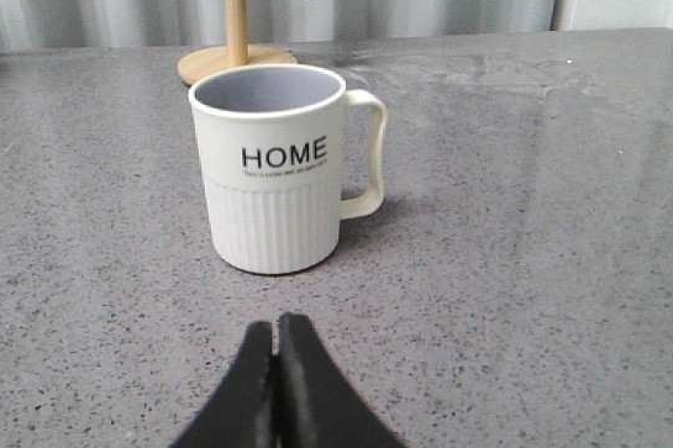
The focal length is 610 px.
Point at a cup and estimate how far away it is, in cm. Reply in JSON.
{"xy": [269, 121], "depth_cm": 28.5}
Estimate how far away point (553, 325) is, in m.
0.294
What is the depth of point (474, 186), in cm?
41.6
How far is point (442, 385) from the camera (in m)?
0.263
